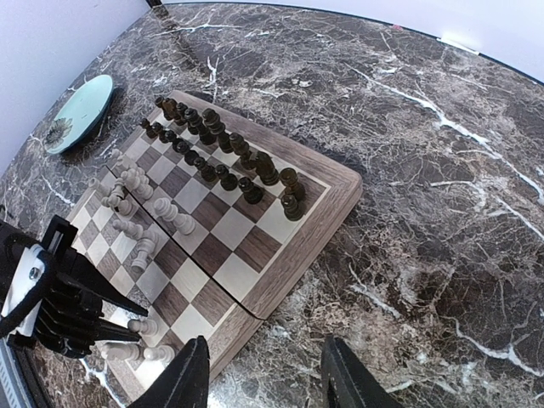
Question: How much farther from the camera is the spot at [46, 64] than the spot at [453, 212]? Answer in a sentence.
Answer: With the spot at [453, 212] set to zero depth, the spot at [46, 64] sits at 36 cm.

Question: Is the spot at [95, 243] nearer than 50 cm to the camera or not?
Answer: Yes

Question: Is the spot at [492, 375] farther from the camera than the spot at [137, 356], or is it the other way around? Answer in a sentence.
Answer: Measured from the camera, the farther of the spot at [492, 375] and the spot at [137, 356] is the spot at [137, 356].

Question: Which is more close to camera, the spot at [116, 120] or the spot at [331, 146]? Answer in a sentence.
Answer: Looking at the spot at [116, 120] and the spot at [331, 146], what sits nearer the lens is the spot at [331, 146].

